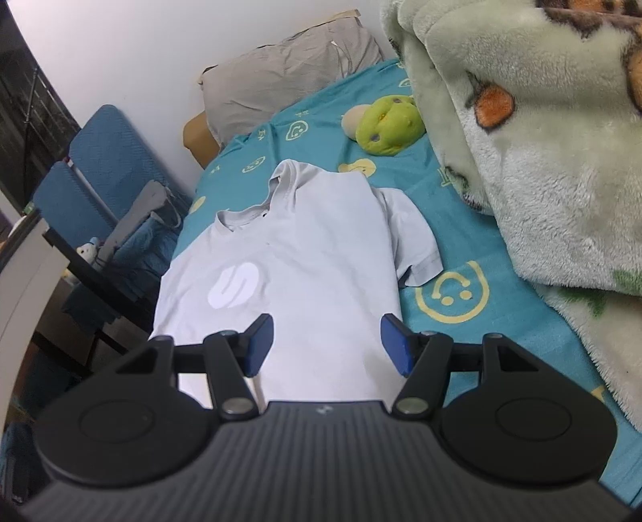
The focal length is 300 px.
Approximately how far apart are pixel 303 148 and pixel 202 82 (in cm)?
74.0

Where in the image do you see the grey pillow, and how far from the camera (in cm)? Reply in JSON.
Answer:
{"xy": [288, 68], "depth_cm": 94.3}

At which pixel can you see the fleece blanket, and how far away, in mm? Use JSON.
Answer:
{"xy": [542, 141], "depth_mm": 159}

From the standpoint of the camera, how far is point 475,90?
218mm

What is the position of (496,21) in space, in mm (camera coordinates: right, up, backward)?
(121, 164, -138)

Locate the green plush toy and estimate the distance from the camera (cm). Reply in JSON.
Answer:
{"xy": [387, 125], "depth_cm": 49.9}

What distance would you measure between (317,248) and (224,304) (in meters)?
0.159

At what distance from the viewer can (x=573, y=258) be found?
159 mm

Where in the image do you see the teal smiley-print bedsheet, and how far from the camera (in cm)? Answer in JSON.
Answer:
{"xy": [461, 225], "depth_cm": 34.7}

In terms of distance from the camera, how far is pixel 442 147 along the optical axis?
32.4 cm

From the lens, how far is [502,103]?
0.635 feet

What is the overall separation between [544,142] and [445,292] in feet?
0.596

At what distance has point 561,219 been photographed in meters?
0.161

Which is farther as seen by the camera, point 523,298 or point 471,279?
point 471,279

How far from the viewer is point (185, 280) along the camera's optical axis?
53.4 centimetres

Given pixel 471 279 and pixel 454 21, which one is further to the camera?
pixel 471 279

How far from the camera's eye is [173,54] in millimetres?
977

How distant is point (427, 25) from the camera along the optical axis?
0.204 metres

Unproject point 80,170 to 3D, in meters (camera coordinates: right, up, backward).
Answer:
(-1.271, 0.418, -1.114)

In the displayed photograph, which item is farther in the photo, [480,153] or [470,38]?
[480,153]

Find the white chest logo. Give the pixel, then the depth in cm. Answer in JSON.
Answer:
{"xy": [232, 284], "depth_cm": 42.0}

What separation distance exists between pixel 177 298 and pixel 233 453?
1.775 ft

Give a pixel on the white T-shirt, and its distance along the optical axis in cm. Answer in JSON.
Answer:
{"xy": [304, 256], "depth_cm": 37.7}
